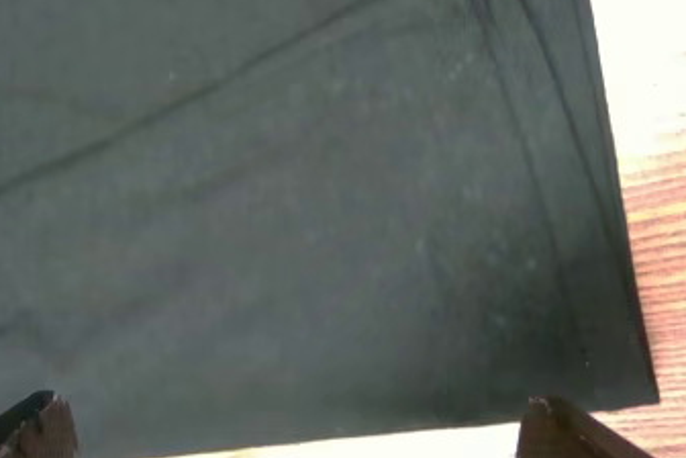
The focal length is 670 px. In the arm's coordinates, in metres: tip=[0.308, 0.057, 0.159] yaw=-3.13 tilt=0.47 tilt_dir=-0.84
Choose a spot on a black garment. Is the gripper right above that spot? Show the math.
Black garment: pixel (129, 129)
Where the gripper would land: (436, 245)
Gap right in the picture: about -0.138 m
Gap up in the picture: about 0.044 m
Picture right, in the arm's axes = (cos(yaw), sin(yaw)) = (cos(-3.13), sin(-3.13)) = (-1.000, -0.012)
Picture up, in the arm's axes = (-sin(yaw), cos(yaw)) = (0.012, -1.000)
Move = gap right * picture right + gap up * picture up = -0.138 * (-1.000, -0.012) + 0.044 * (0.012, -1.000) = (0.139, -0.042) m
Goal = tip + move = (0.308, 0.057) + (0.139, -0.042) = (0.447, 0.015) m
Distance to move = sqrt(0.139^2 + (-0.042)^2) = 0.145 m
Lined up (within 0.02 m)? 0.145 >= 0.02, so no
